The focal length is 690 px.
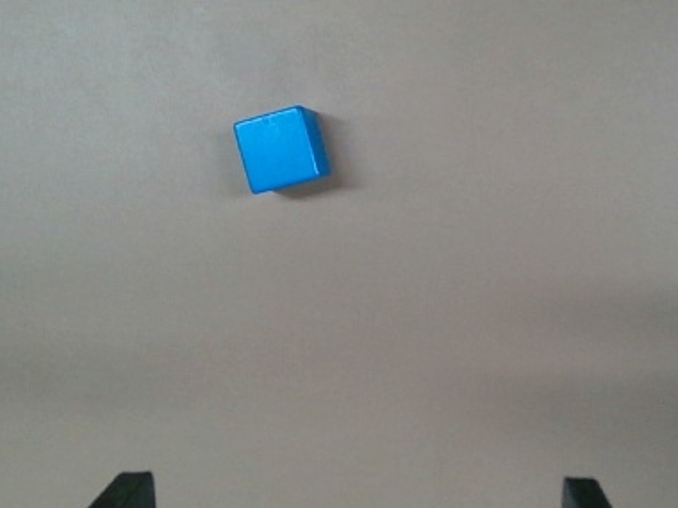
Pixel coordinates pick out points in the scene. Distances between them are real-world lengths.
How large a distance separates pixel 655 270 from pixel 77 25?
466 mm

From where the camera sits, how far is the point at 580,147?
48.9cm

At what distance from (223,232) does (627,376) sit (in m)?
0.326

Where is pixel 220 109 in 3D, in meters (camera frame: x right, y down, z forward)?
(-0.087, -0.107, 0.523)

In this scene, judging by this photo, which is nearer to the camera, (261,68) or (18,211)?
(261,68)

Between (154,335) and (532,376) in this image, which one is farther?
(154,335)

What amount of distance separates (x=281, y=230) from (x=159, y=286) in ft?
0.343

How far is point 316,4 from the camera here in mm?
501

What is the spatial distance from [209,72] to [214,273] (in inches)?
5.94

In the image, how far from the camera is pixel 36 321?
0.566 m

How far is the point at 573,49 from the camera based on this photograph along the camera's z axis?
1.572ft

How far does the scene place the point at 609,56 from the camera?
0.476 m

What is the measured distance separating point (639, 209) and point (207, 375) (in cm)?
35.3

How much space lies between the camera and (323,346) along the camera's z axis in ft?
1.763

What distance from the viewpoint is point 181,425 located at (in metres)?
0.562

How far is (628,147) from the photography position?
48.3 centimetres

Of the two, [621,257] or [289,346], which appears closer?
[621,257]

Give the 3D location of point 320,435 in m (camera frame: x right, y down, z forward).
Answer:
(-0.014, 0.143, 0.548)

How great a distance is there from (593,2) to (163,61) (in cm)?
31.6

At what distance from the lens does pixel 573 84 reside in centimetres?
48.3

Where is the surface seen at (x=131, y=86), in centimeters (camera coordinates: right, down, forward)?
(-15.3, -12.5, 52.9)
